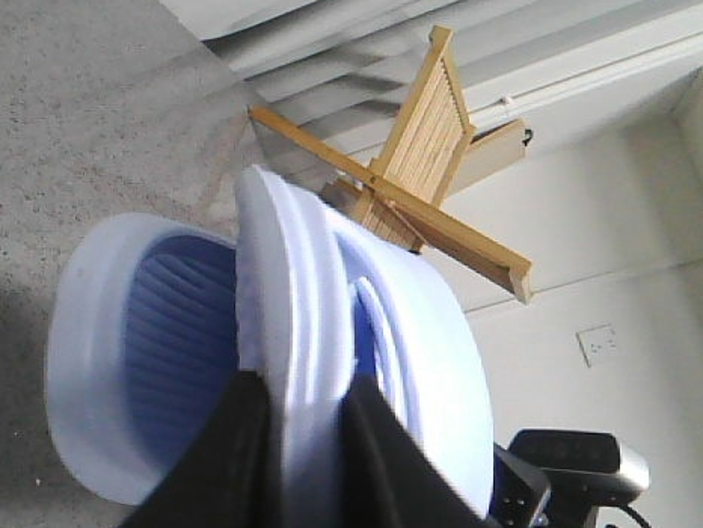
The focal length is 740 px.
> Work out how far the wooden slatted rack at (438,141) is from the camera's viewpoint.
41.9 inches
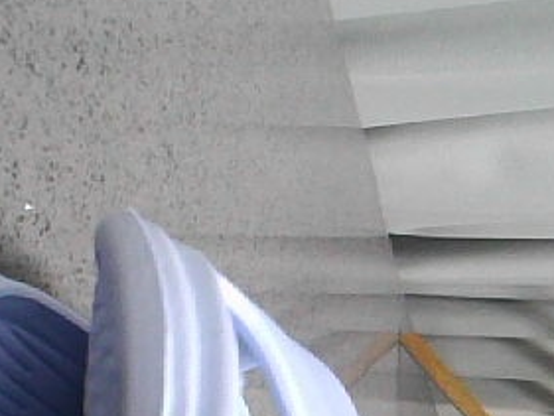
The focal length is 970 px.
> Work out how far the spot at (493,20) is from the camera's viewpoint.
25.4 inches
